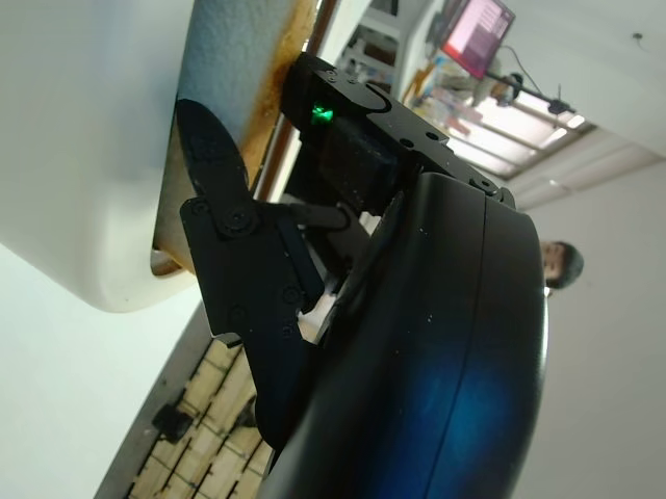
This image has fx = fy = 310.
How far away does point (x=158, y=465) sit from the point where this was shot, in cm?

Its depth is about 266.4 cm.

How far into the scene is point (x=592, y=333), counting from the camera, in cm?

Estimated at 256.8 cm.

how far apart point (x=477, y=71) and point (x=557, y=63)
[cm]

Estimated: 189.1 cm.

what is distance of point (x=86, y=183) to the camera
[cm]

The depth is 8.5 cm.

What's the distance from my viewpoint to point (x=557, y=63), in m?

Roughly 2.683 m.

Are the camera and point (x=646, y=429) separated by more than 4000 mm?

Nope.

